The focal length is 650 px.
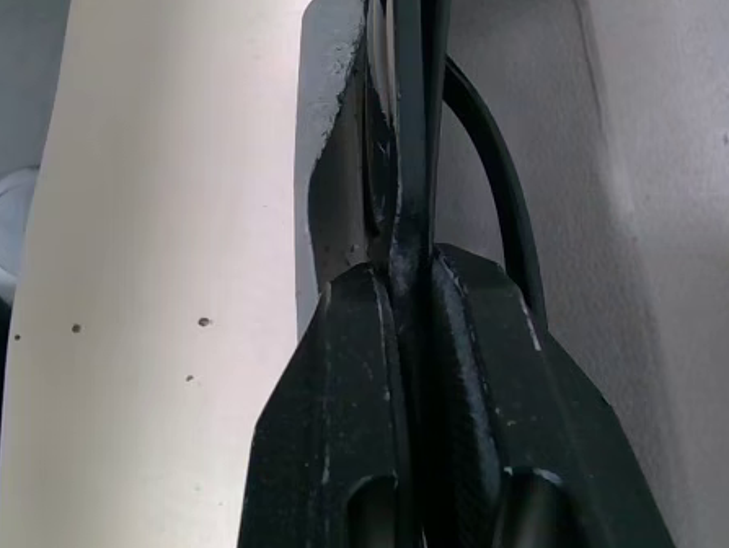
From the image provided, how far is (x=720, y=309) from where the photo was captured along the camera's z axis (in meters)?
0.112

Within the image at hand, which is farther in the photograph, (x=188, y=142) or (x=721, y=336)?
(x=188, y=142)

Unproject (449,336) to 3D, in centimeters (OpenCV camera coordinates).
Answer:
(0.9, 0.7, 7.2)

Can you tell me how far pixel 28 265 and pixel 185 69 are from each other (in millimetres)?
71

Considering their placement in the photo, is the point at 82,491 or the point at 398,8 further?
the point at 82,491

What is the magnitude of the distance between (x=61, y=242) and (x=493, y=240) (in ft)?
0.394

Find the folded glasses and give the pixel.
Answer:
(406,51)

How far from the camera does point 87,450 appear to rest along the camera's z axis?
0.157 metres

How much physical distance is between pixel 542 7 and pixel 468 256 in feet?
0.264

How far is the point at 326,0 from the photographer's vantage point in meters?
0.158

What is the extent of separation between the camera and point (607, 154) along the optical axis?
125 millimetres

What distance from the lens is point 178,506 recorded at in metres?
0.145

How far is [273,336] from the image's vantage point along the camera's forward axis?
0.478 ft

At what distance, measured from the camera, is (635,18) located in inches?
5.15

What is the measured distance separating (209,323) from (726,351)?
0.106m

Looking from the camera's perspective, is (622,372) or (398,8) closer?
(398,8)

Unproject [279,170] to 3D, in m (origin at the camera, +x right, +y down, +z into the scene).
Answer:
(-0.020, -0.025, 0.154)

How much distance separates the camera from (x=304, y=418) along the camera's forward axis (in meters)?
0.064
